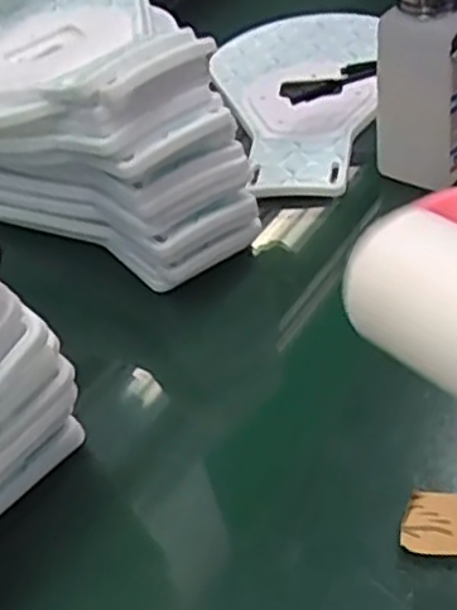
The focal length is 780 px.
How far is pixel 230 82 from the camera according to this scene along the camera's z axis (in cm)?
64.5

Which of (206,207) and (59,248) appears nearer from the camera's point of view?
(206,207)

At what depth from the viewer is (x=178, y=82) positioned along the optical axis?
431mm

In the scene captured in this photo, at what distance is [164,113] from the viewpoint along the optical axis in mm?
428

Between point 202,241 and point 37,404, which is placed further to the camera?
point 202,241

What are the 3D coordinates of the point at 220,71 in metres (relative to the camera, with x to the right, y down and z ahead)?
(-0.004, -0.184, 0.659)

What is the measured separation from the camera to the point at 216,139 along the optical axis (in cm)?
45.2

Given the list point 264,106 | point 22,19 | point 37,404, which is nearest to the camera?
point 37,404

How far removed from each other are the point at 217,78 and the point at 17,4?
163 millimetres

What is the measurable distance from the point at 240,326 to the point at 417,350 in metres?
0.327

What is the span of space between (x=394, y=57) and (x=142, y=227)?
18.6 centimetres

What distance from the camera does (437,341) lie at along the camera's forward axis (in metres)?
0.215

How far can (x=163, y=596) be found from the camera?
0.471m

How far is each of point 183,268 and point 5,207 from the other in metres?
0.146

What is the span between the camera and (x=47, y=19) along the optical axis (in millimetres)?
541

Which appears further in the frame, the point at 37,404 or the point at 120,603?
the point at 120,603

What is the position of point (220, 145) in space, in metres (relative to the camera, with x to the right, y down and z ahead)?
(-0.003, -0.087, 0.453)

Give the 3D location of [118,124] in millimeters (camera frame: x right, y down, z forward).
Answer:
(-53, -88, 412)

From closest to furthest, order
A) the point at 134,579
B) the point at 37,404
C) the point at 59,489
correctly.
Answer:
1. the point at 37,404
2. the point at 59,489
3. the point at 134,579

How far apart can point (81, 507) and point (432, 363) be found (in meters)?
0.264

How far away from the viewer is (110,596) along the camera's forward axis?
1.507 feet

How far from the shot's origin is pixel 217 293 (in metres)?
0.529

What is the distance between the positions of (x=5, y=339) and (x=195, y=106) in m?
0.183
